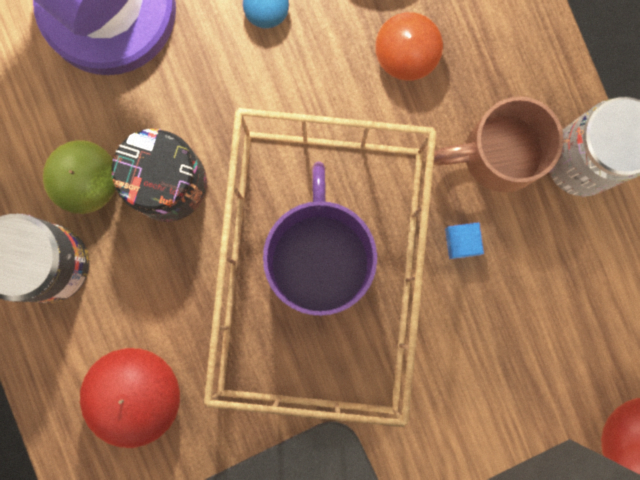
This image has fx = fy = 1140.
Operator: Tell me the distance from the camera to the jar near column 159, row 175. [centimeters]
Robot: The camera is separated from the jar near column 159, row 175 by 88.2 centimeters.
Operator: In this picture, how far from the camera is the can near column 39, row 260 in centimeters?
Robot: In this image, the depth of the can near column 39, row 260 is roughly 85.4 centimeters.
Operator: How far does the cube near column 464, row 240 lie from the point of view of this shot in centimeters?
Robot: In this image, the depth of the cube near column 464, row 240 is roughly 95.1 centimeters.
Operator: The point at column 585, row 208 is how far from the can near column 39, row 260 in centimeters?
Robot: In the real scene, the can near column 39, row 260 and the point at column 585, row 208 are separated by 45.8 centimeters, point to point.
Operator: How far is the point at column 79, row 155 from me, looking through this camera in centimeters?
Robot: The camera depth at the point at column 79, row 155 is 92.8 centimeters.
Operator: Need depth of the ball near column 409, row 46 from the camera. [centimeters]
Robot: The estimated depth of the ball near column 409, row 46 from the camera is 93.1 centimeters.
Operator: What is the Euclidean distance between the ball near column 409, row 46 and the cube near column 464, row 240 in centimeters?
Robot: The segment joining the ball near column 409, row 46 and the cube near column 464, row 240 has a length of 16.7 centimeters.
Operator: How far is the point at column 275, row 307 from where the picture was taken in centimeters?
Robot: The z-distance from the camera to the point at column 275, row 307 is 97.4 centimeters.
